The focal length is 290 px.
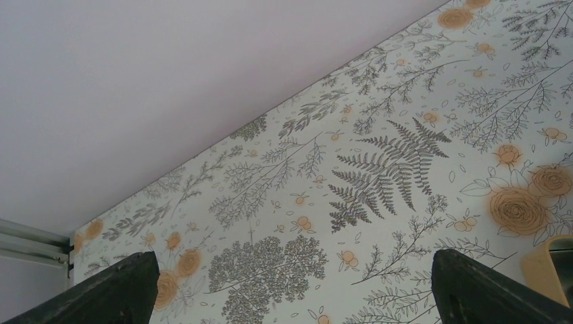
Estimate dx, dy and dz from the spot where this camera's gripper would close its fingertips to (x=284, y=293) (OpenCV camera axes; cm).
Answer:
(-0.5, 9.4, 18.7)

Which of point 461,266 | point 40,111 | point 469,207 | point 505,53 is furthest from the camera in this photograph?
point 505,53

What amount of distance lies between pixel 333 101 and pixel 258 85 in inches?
4.02

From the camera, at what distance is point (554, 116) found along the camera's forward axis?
0.923 ft

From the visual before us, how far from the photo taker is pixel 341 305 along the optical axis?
0.857ft

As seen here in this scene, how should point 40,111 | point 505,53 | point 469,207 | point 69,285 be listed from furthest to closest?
point 69,285
point 505,53
point 40,111
point 469,207

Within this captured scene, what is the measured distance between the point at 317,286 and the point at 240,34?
0.941 feet

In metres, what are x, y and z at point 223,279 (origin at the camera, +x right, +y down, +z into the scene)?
(-0.069, 0.126, 0.310)

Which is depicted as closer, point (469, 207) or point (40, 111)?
point (469, 207)

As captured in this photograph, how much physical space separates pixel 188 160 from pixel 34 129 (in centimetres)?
17.2

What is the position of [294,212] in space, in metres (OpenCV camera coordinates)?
(0.008, 0.057, 0.321)

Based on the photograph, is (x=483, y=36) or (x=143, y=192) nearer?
(x=483, y=36)

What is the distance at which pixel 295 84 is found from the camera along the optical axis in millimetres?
411

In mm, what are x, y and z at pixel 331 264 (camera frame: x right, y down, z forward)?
(42, 100, 282)

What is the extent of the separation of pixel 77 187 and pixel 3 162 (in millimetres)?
80

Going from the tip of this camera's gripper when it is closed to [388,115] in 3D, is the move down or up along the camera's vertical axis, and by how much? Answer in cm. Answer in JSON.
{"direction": "up", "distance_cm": 8.8}

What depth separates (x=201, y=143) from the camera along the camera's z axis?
41.8 centimetres

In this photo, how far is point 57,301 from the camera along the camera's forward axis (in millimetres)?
62

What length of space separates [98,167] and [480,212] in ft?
1.442

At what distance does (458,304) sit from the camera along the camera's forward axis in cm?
8.0

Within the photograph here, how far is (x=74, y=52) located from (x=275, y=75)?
22.2 cm

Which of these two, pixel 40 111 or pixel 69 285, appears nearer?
pixel 40 111

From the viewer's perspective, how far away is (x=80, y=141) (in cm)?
34.8

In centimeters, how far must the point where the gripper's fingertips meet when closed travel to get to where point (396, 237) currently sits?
20.9

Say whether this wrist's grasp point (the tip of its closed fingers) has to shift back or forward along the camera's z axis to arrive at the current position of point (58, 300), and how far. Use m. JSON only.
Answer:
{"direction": "back", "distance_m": 0.032}

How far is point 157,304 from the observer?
32.1cm

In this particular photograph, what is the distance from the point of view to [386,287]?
0.257 meters
